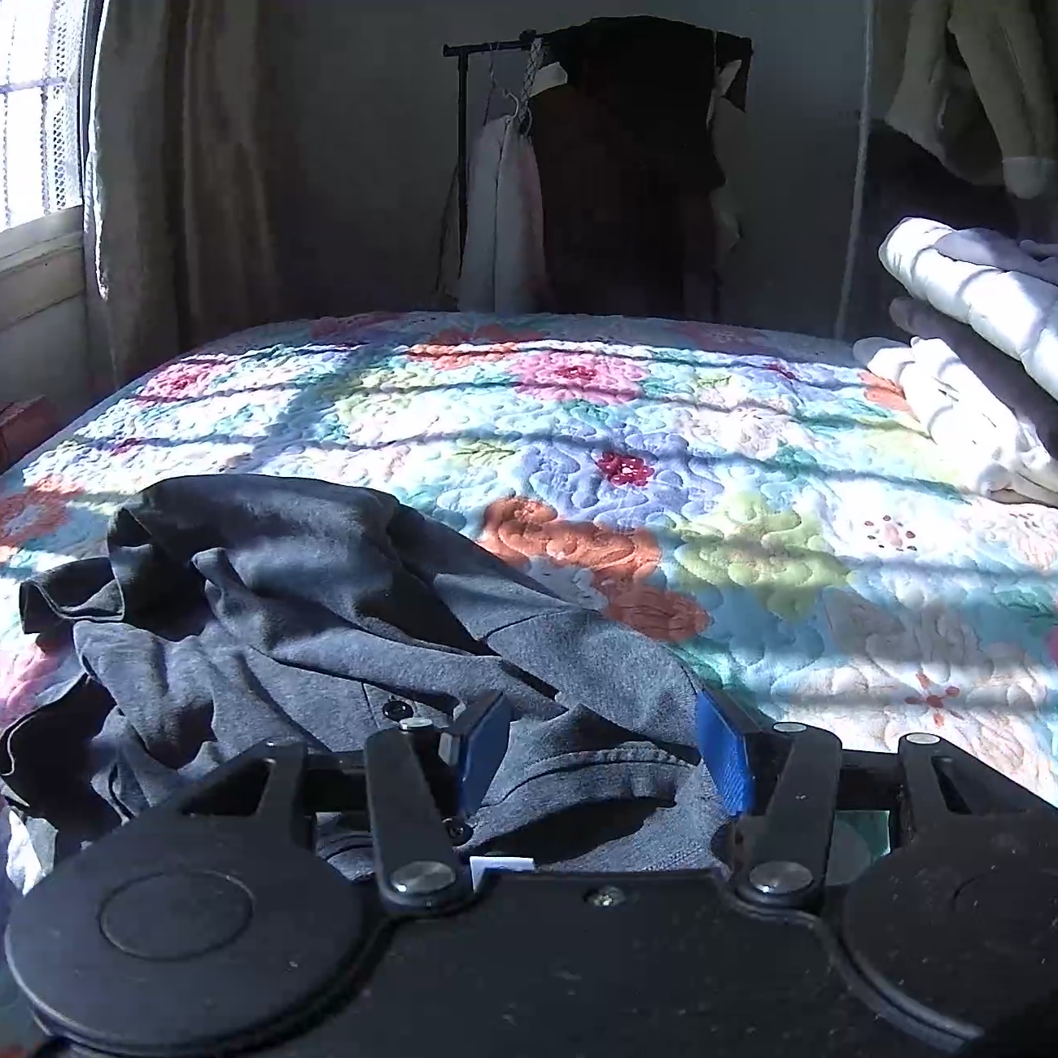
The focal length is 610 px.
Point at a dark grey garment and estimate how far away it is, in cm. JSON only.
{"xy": [242, 608], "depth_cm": 29.1}
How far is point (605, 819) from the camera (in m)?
0.200
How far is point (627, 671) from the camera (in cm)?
22.5
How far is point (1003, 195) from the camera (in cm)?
80.9
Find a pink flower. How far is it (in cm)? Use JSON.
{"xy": [550, 376], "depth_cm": 62.3}
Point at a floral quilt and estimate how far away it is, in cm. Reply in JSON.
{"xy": [745, 497], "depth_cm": 44.3}
